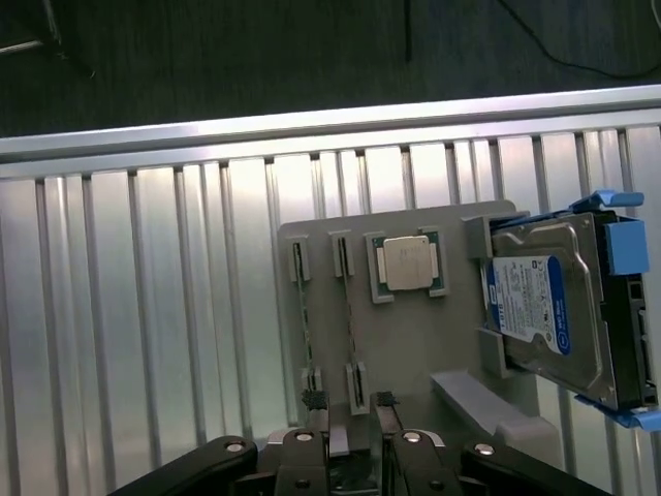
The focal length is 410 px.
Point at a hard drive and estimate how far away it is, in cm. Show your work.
Position in the image: (568, 312)
Endpoints: (554, 217), (576, 392)
Apparent span = √((576 − 554)² + (392 − 217)²) = 176 px
Real span ≈ 10.1 cm
Distance from the camera = focal length × real span ÷ apparent span = 410 × 10.1 ÷ 176 = 23.5 cm
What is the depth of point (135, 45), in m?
1.21
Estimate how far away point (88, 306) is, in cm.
34.5
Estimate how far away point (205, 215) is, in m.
0.35
